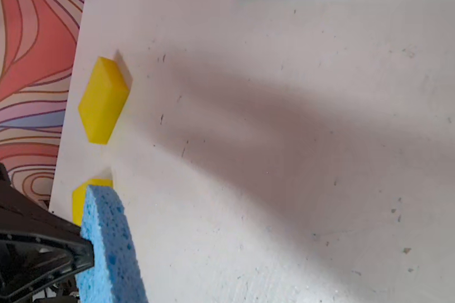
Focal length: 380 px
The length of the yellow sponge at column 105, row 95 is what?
~9.9 cm.
